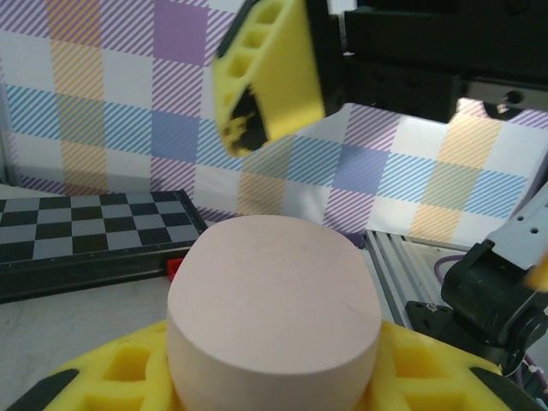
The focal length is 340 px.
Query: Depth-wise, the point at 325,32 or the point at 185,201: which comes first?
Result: the point at 325,32
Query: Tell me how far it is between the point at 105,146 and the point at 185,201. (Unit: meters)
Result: ~0.214m
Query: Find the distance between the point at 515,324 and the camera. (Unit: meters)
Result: ~0.303m
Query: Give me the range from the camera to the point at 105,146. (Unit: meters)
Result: ~0.638m
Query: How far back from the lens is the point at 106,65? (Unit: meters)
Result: ~0.575m
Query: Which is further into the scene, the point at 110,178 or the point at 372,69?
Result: the point at 110,178
